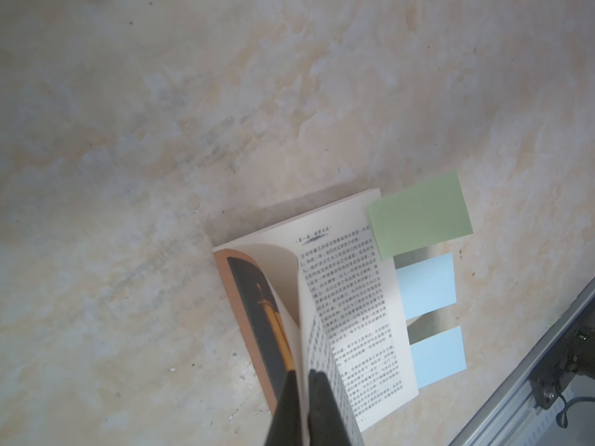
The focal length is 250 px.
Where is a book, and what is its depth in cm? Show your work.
Location: (340, 310)
Edge pixels: (294, 218), (368, 426)
Size in the image = √((368 − 294)² + (426 − 218)²) = 221 px
Real size ≈ 19.8 cm
Depth = focal length × real size / size in the image = 250 × 19.8 / 221 = 22.4 cm
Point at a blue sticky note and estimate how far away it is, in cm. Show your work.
Location: (427, 287)
Edge pixels: (421, 261), (435, 309)
Size in the image = √((435 − 421)² + (309 − 261)²) = 50 px
Real size ≈ 5.0 cm
Depth = focal length × real size / size in the image = 250 × 5.0 / 50 = 25.0 cm
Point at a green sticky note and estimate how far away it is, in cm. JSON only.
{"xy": [420, 217], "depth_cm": 20.7}
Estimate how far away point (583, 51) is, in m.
0.312
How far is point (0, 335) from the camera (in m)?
0.148
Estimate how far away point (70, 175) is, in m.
0.150
